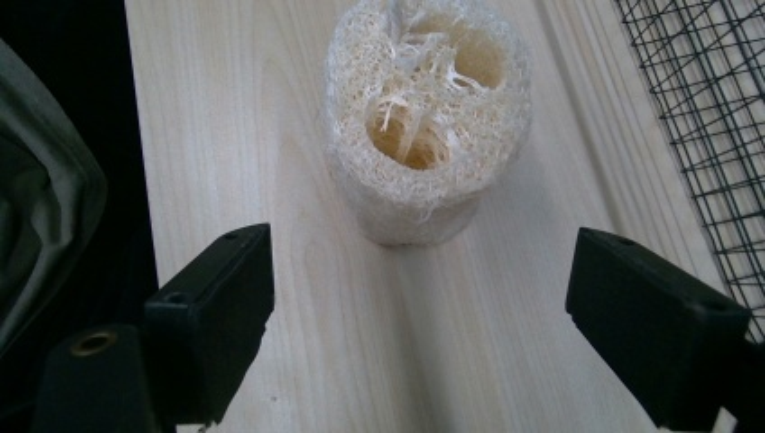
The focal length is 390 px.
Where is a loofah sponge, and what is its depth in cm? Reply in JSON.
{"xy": [428, 107], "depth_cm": 10.6}
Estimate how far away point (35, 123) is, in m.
0.271
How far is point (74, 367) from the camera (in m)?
0.056
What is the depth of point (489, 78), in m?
0.111
